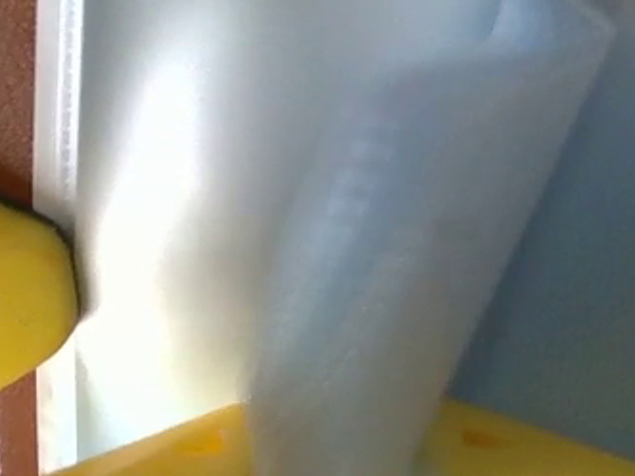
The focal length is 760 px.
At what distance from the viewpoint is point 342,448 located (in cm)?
8.0

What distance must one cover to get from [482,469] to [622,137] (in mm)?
37

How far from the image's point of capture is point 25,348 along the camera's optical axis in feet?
0.28

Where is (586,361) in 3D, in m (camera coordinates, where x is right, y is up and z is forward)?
(0.030, -0.014, 0.087)

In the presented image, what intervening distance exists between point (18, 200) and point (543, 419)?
66mm

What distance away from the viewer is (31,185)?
88mm

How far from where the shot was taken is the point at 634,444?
0.09 m

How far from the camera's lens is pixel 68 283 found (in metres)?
0.09

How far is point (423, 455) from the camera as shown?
0.08m

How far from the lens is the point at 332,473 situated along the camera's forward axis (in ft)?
0.26

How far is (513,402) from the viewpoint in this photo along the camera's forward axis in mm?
91

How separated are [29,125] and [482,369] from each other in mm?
60

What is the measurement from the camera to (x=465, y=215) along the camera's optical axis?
0.08 m

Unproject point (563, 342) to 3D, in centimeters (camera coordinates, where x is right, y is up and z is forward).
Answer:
(2.8, -1.2, 8.7)

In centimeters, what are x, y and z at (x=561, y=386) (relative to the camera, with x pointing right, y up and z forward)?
(2.8, -1.7, 8.8)

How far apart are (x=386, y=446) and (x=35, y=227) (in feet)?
0.14
